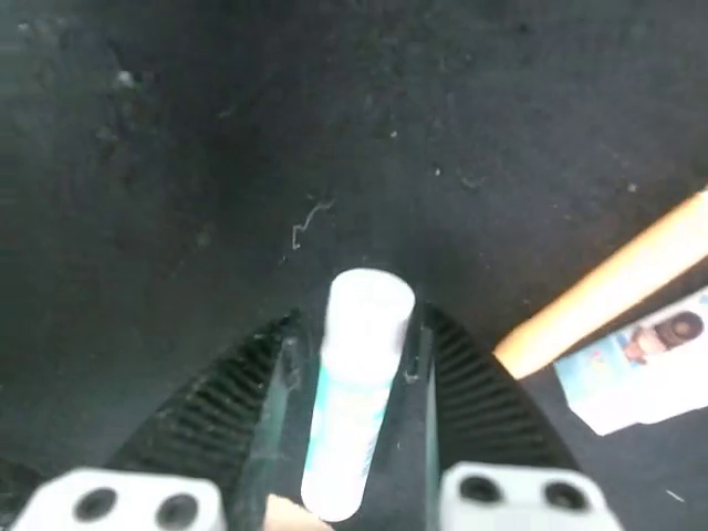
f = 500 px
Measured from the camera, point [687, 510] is 170 mm away.
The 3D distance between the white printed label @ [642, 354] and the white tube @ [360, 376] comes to 68 mm.
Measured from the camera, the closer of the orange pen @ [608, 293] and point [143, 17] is point [143, 17].
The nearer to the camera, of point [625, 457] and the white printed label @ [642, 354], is the white printed label @ [642, 354].
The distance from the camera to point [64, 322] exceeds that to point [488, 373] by 36 mm.
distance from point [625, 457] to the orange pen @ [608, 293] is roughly 70 mm
